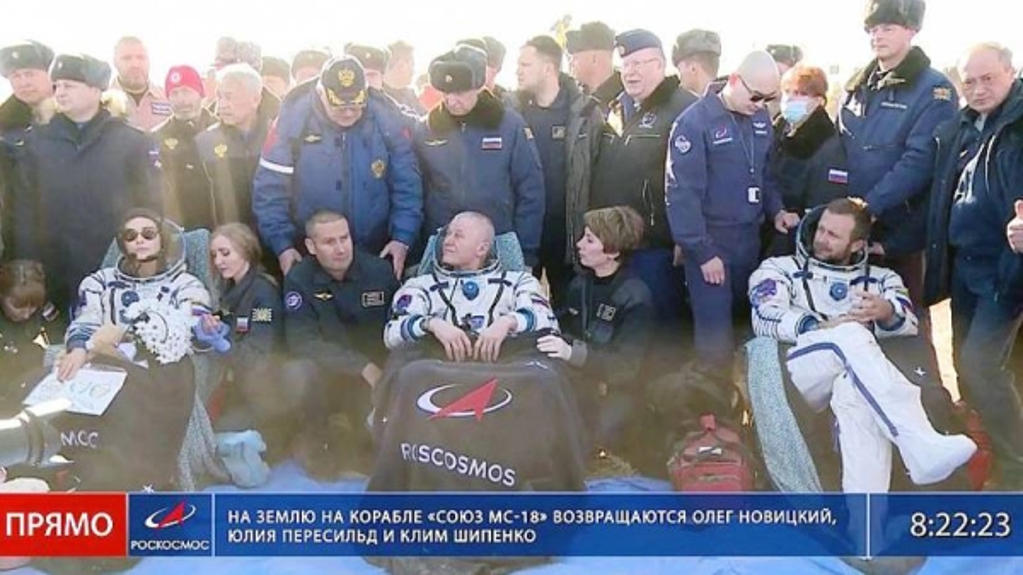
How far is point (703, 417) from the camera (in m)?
2.867
